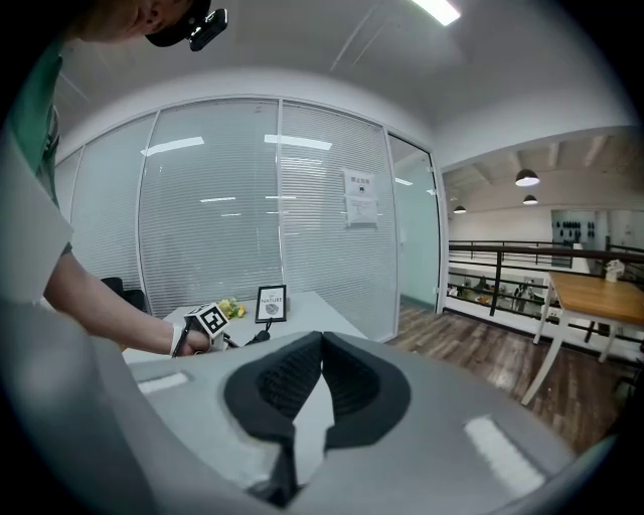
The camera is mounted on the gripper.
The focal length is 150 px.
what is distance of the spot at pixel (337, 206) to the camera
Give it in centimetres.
Looks like 122.3 centimetres.
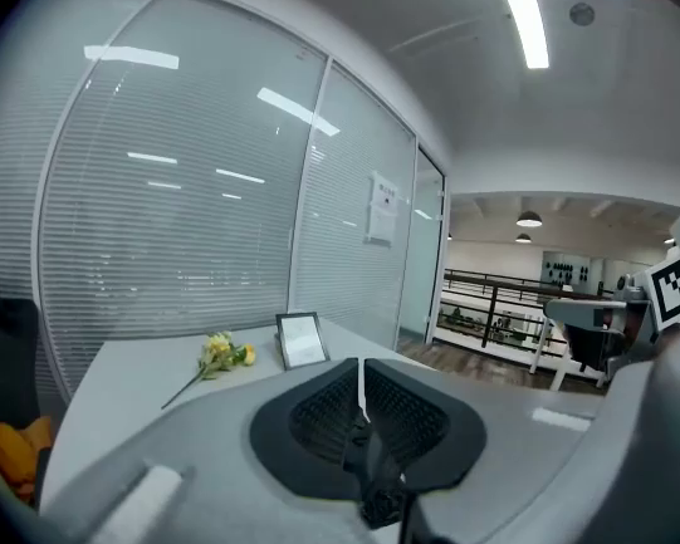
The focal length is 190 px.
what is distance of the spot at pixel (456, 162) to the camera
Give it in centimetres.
Looks like 230.0 centimetres.
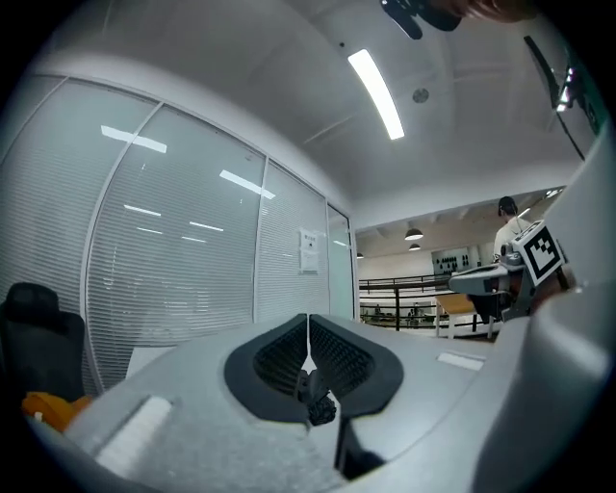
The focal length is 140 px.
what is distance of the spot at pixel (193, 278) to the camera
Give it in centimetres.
Looks like 76.4 centimetres.
